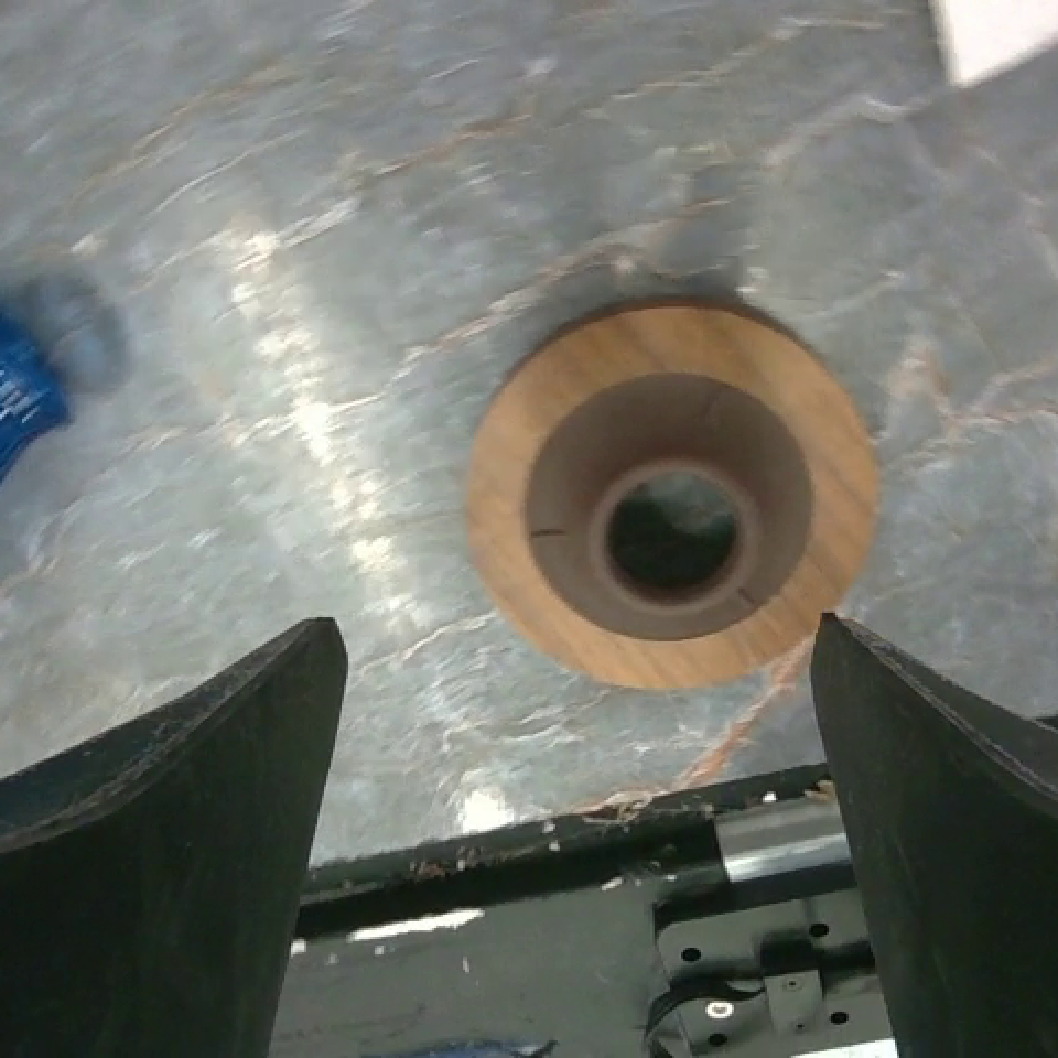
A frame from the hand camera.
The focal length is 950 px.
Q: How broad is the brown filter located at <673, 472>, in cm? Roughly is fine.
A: 10 cm
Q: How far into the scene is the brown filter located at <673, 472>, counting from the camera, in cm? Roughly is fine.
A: 21 cm
